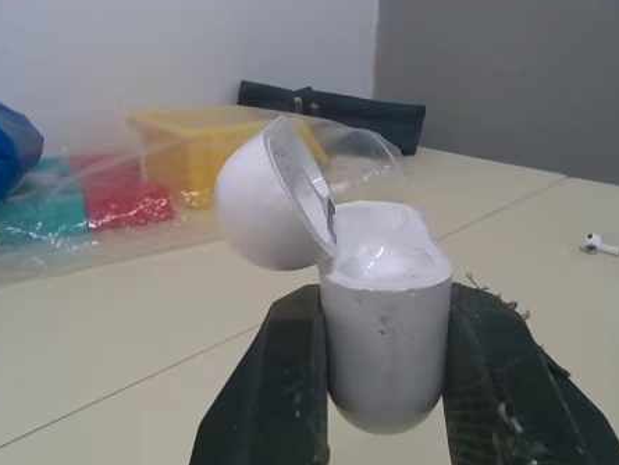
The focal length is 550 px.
[request] How far off is the lid from whoever took this picture?
[reply] Looking through the camera, the lid is about 7.9 centimetres away.
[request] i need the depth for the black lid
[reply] I can't find the black lid in this picture.
